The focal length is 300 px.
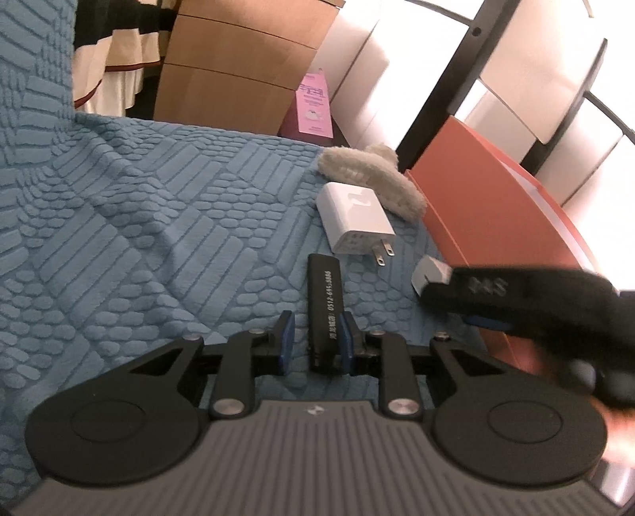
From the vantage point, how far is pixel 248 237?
209mm

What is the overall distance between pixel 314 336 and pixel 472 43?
349 mm

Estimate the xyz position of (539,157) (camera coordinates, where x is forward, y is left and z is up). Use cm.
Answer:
(44.5, -44.3, 18.0)

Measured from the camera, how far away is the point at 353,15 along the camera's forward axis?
989 millimetres

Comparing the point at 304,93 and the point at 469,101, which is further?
the point at 304,93

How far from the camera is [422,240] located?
0.290m

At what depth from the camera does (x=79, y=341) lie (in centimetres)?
11.5

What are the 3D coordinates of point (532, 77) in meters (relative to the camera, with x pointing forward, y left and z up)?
(0.292, -0.315, 0.248)

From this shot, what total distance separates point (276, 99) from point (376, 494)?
94.1cm

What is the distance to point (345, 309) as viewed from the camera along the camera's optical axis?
0.202 meters

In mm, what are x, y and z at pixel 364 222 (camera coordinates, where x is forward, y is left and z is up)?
(225, -38, 20)

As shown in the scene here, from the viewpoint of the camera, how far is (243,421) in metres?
0.055

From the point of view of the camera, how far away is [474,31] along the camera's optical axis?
0.240 m

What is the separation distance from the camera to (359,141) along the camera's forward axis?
1.142 metres

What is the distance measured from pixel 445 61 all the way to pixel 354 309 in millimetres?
933

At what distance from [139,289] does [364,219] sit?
6.58 inches

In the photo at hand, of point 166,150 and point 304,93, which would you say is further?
point 304,93

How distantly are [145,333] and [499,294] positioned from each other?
0.175 metres

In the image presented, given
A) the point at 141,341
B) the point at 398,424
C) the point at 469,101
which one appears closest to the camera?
the point at 398,424

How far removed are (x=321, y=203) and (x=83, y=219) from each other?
0.186m

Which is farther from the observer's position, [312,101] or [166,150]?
[312,101]

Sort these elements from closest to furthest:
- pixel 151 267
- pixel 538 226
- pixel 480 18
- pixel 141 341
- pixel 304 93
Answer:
pixel 141 341
pixel 151 267
pixel 538 226
pixel 480 18
pixel 304 93

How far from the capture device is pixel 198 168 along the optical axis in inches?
9.15
